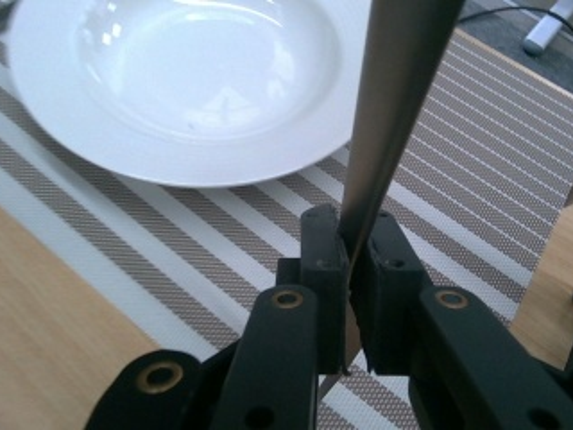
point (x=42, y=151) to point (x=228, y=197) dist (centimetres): 11
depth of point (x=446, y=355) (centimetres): 6
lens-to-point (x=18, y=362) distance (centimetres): 18
